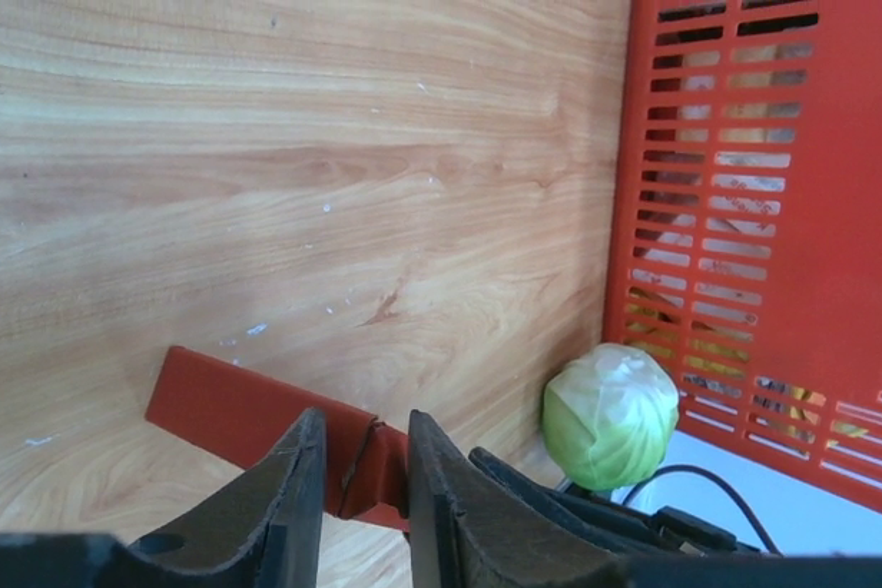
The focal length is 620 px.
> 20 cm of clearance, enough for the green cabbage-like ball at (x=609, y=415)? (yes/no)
Yes.
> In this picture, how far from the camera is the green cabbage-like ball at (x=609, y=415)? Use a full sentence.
Seen from the camera, the green cabbage-like ball at (x=609, y=415) lies at a depth of 39.7 cm.
